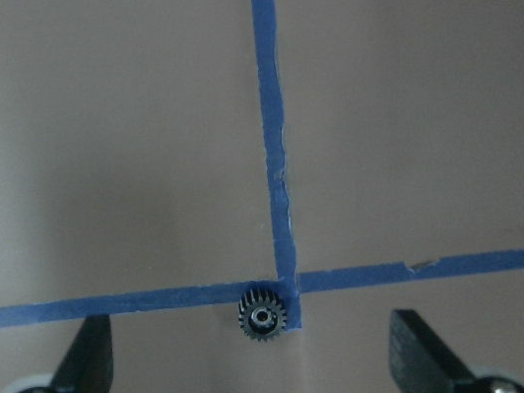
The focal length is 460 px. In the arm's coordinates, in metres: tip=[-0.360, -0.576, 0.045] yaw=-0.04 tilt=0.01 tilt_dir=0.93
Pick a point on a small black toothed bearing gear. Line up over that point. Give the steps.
Small black toothed bearing gear: at (262, 309)
Spot straight below the gripper: (238, 271)
Gap right in the image ~ 0.011 m
Gap up in the image ~ -0.016 m
Image right, in the arm's axes = (cos(yaw), sin(yaw)) = (cos(-0.04), sin(-0.04)) = (0.999, -0.040)
Image up, in the arm's axes = (-sin(yaw), cos(yaw)) = (0.040, 0.999)
Move = gap right * image right + gap up * image up = 0.011 * (0.999, -0.040) + (-0.016) * (0.040, 0.999) = (0.010, -0.016) m
New position = tip + move = (-0.360, -0.576) + (0.010, -0.016) = (-0.350, -0.592) m
Distance to move = sqrt(0.010**2 + (-0.016)**2) = 0.019 m
Lined up before the move (within 0.02 m)? 0.019 < 0.02, so yes
